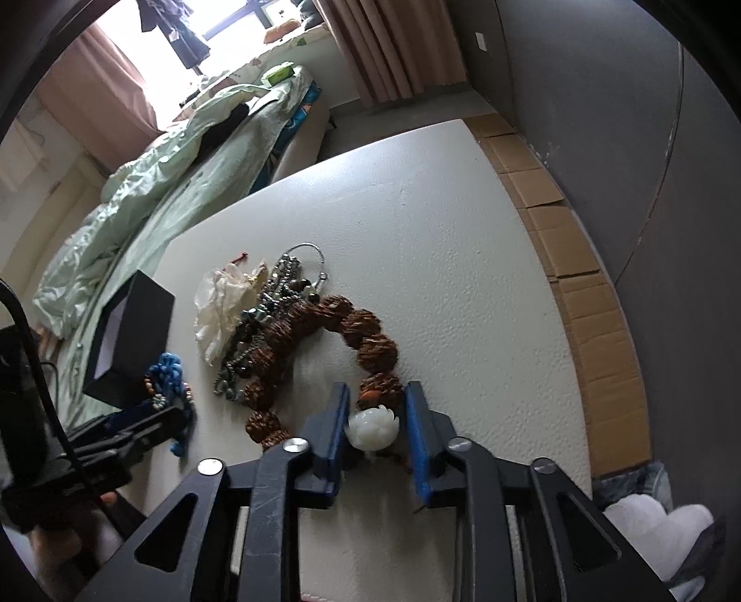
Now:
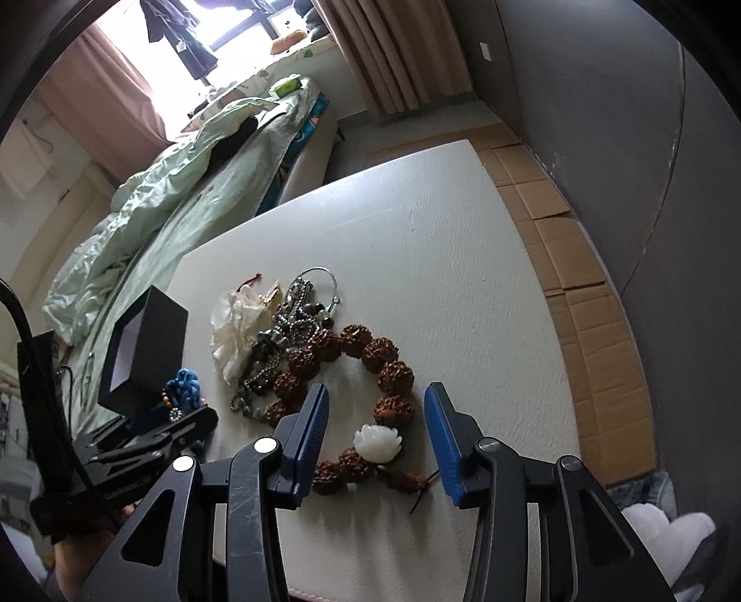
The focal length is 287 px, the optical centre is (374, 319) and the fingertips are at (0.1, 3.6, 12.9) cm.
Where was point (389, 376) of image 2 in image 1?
[369, 352]
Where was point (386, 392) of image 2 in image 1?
[368, 370]
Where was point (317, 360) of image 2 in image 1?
[296, 335]
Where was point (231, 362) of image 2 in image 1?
[214, 343]
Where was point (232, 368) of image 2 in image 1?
[214, 349]
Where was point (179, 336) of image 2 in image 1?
[165, 321]
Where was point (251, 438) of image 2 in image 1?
[235, 423]
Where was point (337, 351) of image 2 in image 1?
[315, 324]
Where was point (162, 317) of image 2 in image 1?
[147, 303]
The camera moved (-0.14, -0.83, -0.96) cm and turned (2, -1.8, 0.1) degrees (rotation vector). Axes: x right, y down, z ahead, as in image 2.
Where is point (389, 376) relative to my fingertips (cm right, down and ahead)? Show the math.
In image 1: (369, 352)
Lens distortion: small
Corrected for the turn = (369, 352) rotated by (-2, 1.8, -0.1) degrees = (378, 362)
Parallax in y = 362 - 376 = -14 px
Pixels from centre = 362 - 319 = 43 px
Depth = (focal length · move down - pixels from centre · move ahead) / parallax = (287 · (-0.83) - 43 · (-0.96)) / (-14) = (-238.21 - (-41.28)) / (-14) = -196.93 / (-14) = 14.1 cm
Right of the camera = (x - centre x) · depth / focal length = (389 - 374) · 14.1 / 287 = 0.7 cm
Down from the camera = (y - centre y) · depth / focal length = (376 - 319) · 14.1 / 287 = 2.8 cm
Offset = (right, down, depth) - fingertips = (0.7, 2.8, 14.1) - (0.1, 3.6, 12.9) = (0.6, -0.8, 1.2) cm
Between the fingers? maybe
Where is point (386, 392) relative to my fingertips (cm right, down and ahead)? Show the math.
In image 1: (368, 370)
Lens distortion: too large to triangulate
Depth ≈ 13.8 cm
Right of the camera = (x - centre x) · depth / focal length = (386 - 374) · 13.8 / 287 = 0.6 cm
Down from the camera = (y - centre y) · depth / focal length = (392 - 319) · 13.8 / 287 = 3.5 cm
Offset = (right, down, depth) - fingertips = (0.6, 3.5, 13.8) - (0.1, 3.6, 12.9) = (0.5, -0.1, 0.9) cm
Between the fingers? maybe
